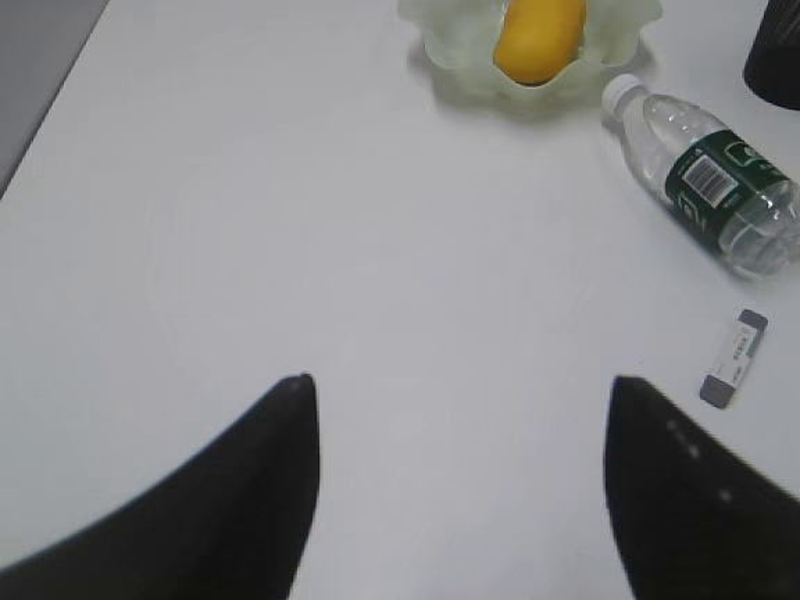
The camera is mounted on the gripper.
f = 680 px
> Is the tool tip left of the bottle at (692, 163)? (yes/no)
yes
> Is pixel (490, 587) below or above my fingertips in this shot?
below
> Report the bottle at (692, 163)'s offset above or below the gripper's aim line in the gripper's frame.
0.034 m down
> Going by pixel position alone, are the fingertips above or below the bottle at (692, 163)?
below
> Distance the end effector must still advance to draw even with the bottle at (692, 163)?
about 0.328 m
